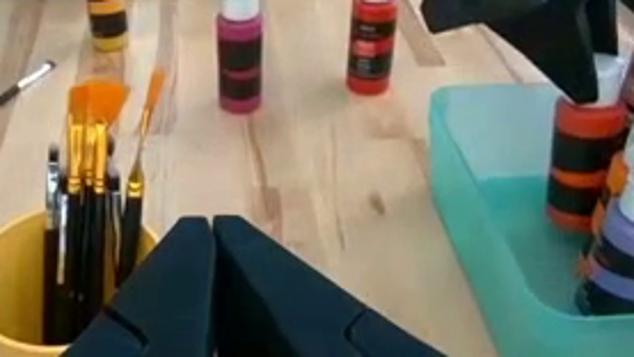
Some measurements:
[INFO] the point at (573, 220) depth from viewpoint (metres): 0.463
[INFO] direct distance the point at (548, 177)–the point at (479, 147) (metres): 0.047
[INFO] camera depth of the point at (335, 200) (metres): 0.494
